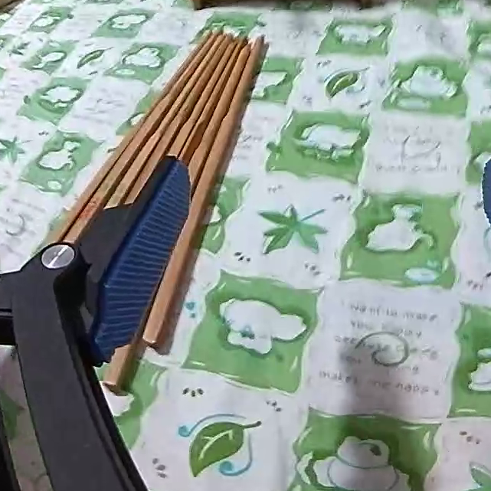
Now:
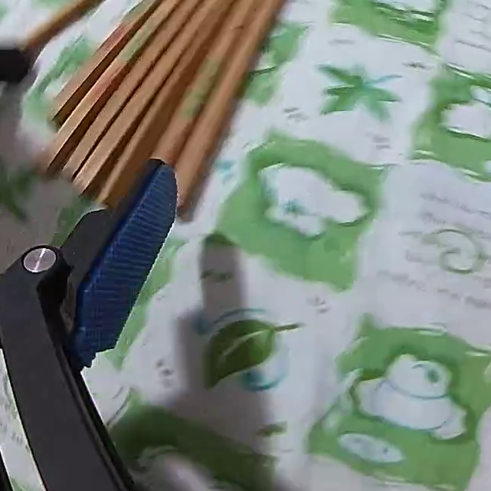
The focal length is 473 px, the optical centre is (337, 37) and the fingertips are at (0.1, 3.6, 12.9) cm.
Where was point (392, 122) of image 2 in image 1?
[322, 251]
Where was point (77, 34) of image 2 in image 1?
[60, 207]
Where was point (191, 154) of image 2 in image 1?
[161, 298]
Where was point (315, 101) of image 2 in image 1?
[257, 243]
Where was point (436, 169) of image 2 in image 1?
[364, 284]
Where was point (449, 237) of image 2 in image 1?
[378, 338]
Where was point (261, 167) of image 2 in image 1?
[219, 304]
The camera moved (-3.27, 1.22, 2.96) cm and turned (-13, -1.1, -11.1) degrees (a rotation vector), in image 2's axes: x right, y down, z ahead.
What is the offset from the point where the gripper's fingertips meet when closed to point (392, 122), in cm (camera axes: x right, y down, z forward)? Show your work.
In image 1: (322, 251)
Lens distortion: noticeable, but triangulation still works here
Corrected for the turn = (322, 251) rotated by (13, 1.1, 11.1) degrees = (304, 127)
Parallax in x = 304 - 392 = -88 px
Pixels from centre = 304 - 337 = -33 px
Depth = (focal length * move right - pixels from centre * move ahead) / parallax = (473 * (-3.27) - (-33) * 2.96) / (-88) = (-1546.71 - (-97.68)) / (-88) = -1449.03 / (-88) = 16.5 cm
Right of the camera = (x - centre x) * depth / focal length = (392 - 337) * 16.5 / 473 = 1.9 cm
Down from the camera = (y - centre y) * depth / focal length = (122 - 37) * 16.5 / 473 = 3.0 cm
Offset = (right, down, depth) - fingertips = (1.9, 3.0, 16.5) - (0.1, 3.6, 12.9) = (1.8, -0.6, 3.6) cm
Between the fingers? no
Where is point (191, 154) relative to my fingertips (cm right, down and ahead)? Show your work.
In image 1: (161, 298)
Lens distortion: too large to triangulate
Depth by eye ~ 14.2 cm
Right of the camera ~ -4.6 cm
Down from the camera ~ 3.7 cm
Offset = (right, down, depth) - fingertips = (-4.6, 3.7, 14.2) - (0.1, 3.6, 12.9) = (-4.7, 0.1, 1.3) cm
Between the fingers? maybe
